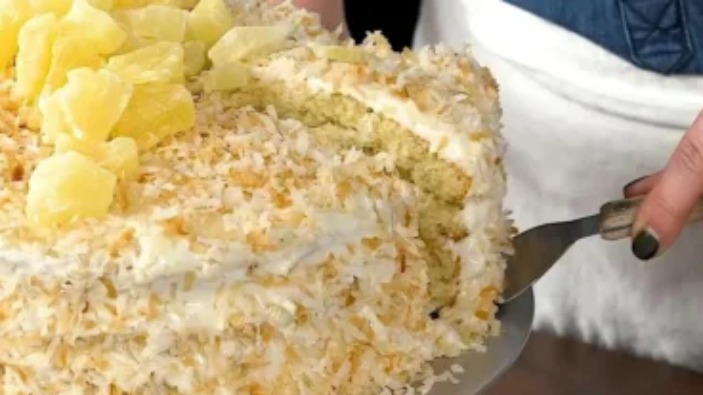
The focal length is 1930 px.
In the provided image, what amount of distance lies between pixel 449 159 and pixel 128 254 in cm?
21

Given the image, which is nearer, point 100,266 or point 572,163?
point 100,266

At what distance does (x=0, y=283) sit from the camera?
0.89 m

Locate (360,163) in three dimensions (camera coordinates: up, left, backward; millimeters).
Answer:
(18, -4, -985)

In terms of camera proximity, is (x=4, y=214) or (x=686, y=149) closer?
(x=4, y=214)

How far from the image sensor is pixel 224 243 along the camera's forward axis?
0.89 m

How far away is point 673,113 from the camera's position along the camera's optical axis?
1.37 metres

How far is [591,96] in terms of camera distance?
4.58 feet

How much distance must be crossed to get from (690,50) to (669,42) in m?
0.02

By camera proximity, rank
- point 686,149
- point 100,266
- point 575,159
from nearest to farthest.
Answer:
point 100,266 → point 686,149 → point 575,159

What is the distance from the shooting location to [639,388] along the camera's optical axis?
4.26 ft

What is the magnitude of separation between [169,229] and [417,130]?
0.60 feet

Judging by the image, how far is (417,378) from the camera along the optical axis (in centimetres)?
98

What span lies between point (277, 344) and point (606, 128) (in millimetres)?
534

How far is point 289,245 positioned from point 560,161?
21.6 inches

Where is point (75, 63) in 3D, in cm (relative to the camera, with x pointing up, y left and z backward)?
(7, 14, -96)

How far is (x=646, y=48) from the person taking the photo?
4.50ft

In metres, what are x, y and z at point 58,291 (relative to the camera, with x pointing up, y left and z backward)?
(-0.04, 0.14, -0.88)

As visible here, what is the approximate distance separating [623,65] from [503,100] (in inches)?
4.2

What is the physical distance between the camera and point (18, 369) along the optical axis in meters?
0.90

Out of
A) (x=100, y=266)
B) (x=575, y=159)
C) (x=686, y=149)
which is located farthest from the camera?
(x=575, y=159)

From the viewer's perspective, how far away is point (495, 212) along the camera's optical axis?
1.03 metres

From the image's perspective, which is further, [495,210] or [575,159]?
[575,159]
